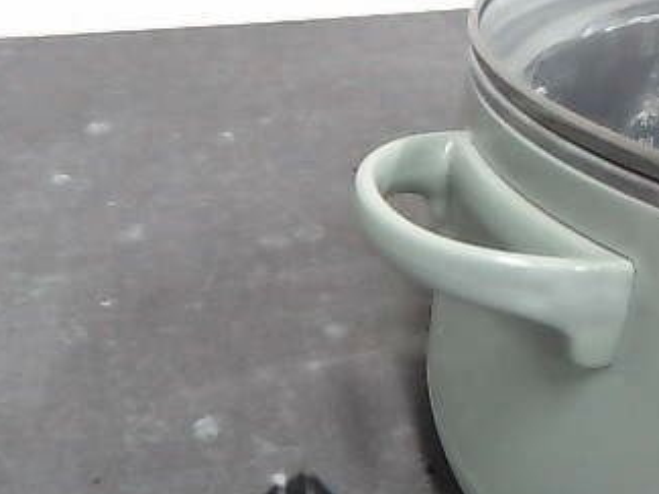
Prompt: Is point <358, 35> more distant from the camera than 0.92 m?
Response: No.

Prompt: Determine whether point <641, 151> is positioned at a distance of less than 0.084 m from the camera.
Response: No.

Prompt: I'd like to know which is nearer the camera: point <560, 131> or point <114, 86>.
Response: Point <560, 131>.

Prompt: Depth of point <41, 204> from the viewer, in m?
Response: 0.478 m.

